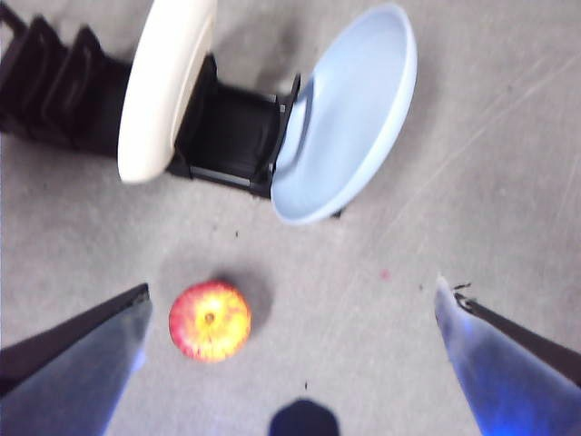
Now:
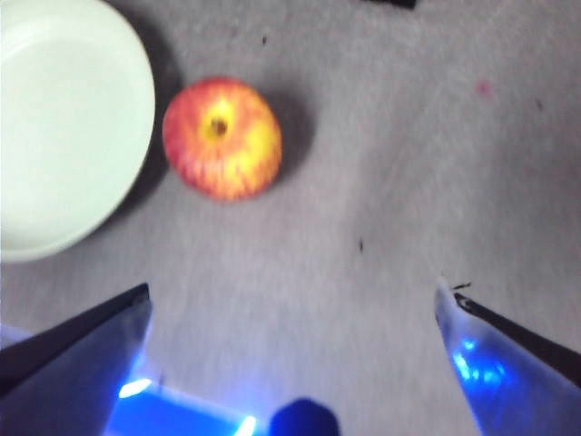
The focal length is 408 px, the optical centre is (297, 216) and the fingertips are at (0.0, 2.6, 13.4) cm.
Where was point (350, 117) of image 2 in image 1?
[298, 291]
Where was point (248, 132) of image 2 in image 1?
[230, 322]
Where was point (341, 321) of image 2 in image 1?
out of view
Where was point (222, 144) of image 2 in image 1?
[212, 332]
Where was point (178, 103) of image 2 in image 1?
[181, 303]
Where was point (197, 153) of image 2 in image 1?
[195, 339]
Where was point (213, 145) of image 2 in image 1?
[206, 333]
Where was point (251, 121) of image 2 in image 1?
[232, 315]
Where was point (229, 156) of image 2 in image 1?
[217, 341]
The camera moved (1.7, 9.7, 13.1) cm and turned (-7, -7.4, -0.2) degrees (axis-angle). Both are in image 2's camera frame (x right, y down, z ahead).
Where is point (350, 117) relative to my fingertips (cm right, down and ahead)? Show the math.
In image 1: (298, 291)
Lens distortion: small
Corrected for the turn = (298, 291) rotated by (7, 7.4, 0.2) degrees = (350, 241)
Shift in y = 241 − 117 = 124 px
Pixels from centre = 241 − 216 = 25 px
Depth = (focal length × move down − pixels from centre × move ahead) ÷ shift = (408 × 9.7 − 25 × 13.1) ÷ 124 = (3957.6 − 327.5) ÷ 124 = 3630.1 ÷ 124 = 29.3 cm
Right of the camera = (x − centre x) × depth ÷ focal length = (350 − 297) × 29.3 ÷ 408 = 3.8 cm
Down from the camera = (y − centre y) × depth ÷ focal length = (117 − 216) × 29.3 ÷ 408 = -7.1 cm
From the fingertips = (right, down, depth) − fingertips = (3.8, -7.1, 29.3) − (0.0, 2.6, 13.4) = (3.8, -9.7, 15.9) cm
If I closed now, would that point be between the fingertips? no
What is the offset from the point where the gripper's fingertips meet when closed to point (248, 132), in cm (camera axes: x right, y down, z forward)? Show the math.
In image 1: (230, 322)
Lens distortion: small
Corrected for the turn = (230, 322) rotated by (7, 7.4, 0.2) degrees = (284, 269)
Shift in y = 269 − 132 = 137 px
Pixels from centre = 269 − 216 = 53 px
Depth = (focal length × move down − pixels from centre × move ahead) ÷ shift = (408 × 9.7 − 53 × 13.1) ÷ 137 = (3957.6 − 694.3) ÷ 137 = 3263.3 ÷ 137 = 23.8 cm
Right of the camera = (x − centre x) × depth ÷ focal length = (248 − 297) × 23.8 ÷ 408 = -2.9 cm
Down from the camera = (y − centre y) × depth ÷ focal length = (132 − 216) × 23.8 ÷ 408 = -4.9 cm
From the fingertips = (right, down, depth) − fingertips = (-2.9, -4.9, 23.8) − (0.0, 2.6, 13.4) = (-2.9, -7.5, 10.4) cm
If I closed now, would that point be between the fingertips? no
